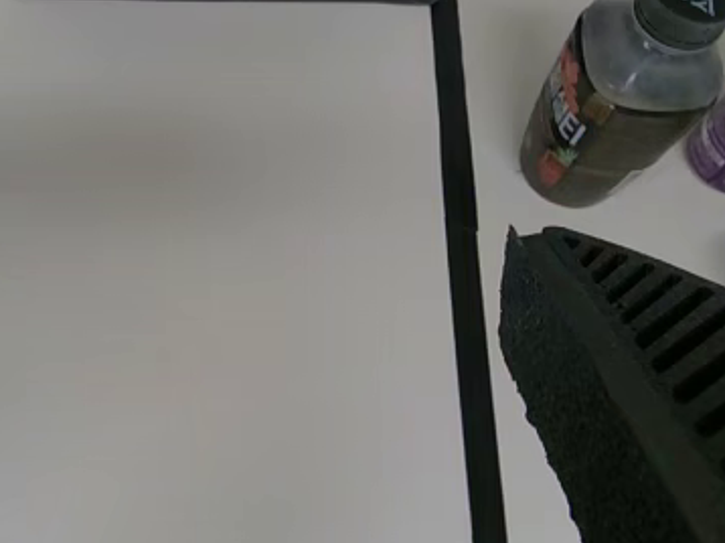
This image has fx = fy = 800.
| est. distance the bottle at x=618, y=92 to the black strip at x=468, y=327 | 154 mm |
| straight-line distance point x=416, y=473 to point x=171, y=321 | 156 mm |
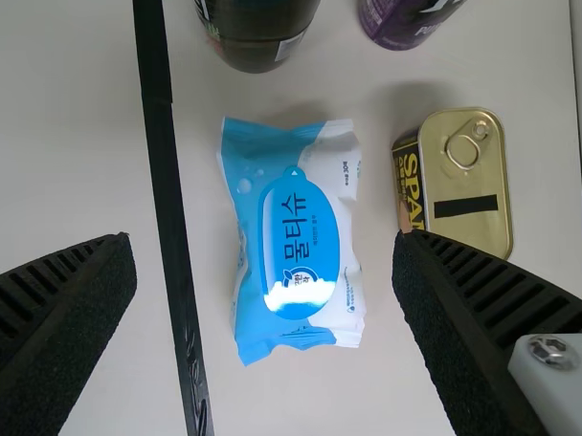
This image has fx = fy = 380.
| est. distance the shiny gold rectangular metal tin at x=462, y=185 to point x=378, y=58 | 113 mm |
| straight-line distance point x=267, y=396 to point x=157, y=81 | 234 mm |
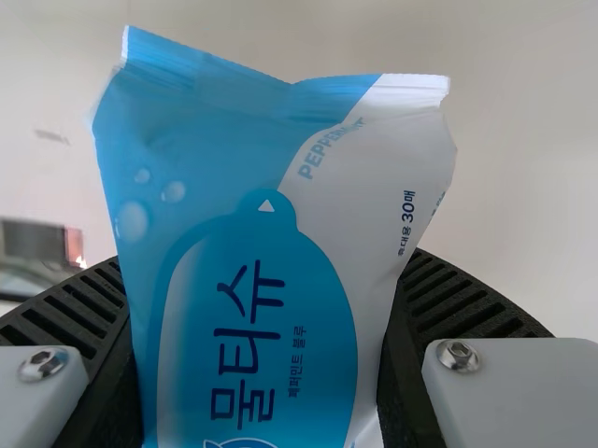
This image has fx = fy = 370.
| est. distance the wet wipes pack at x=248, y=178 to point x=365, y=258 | 29 mm |
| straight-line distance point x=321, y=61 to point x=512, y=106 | 101 mm |
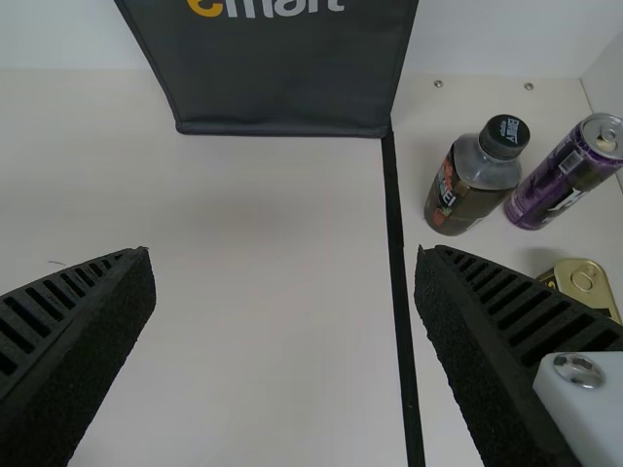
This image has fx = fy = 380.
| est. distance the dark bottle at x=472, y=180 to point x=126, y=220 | 412 mm |
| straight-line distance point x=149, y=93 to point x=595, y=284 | 638 mm |
